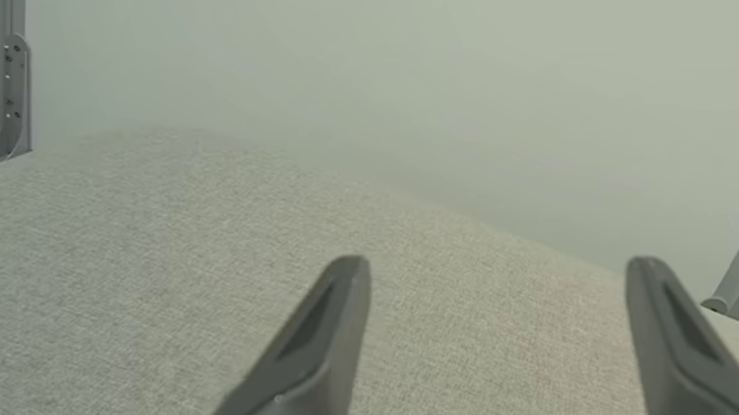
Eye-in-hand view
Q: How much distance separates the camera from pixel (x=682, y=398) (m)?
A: 0.075 m
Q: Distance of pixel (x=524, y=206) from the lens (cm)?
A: 79.4 cm
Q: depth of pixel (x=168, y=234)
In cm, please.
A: 37.8 cm
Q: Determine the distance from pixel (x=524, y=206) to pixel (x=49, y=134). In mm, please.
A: 677 mm
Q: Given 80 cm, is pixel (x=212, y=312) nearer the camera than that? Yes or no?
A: yes
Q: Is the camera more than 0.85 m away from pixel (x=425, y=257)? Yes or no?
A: no
